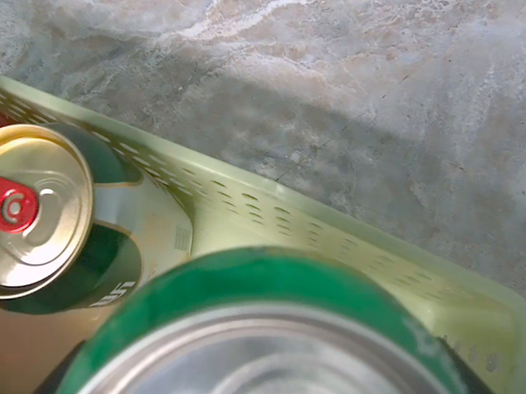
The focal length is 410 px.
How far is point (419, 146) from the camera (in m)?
0.24
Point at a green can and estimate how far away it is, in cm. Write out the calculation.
Location: (59, 227)
Edges: (61, 124), (64, 309)
Apparent size = sqrt((64 - 61)^2 + (309 - 124)^2) = 185 px
Physical size: about 6.0 cm
Depth = focal length * physical size / apparent size = 410 * 6.0 / 185 = 13.3 cm
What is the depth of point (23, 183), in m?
0.14
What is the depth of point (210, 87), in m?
0.27
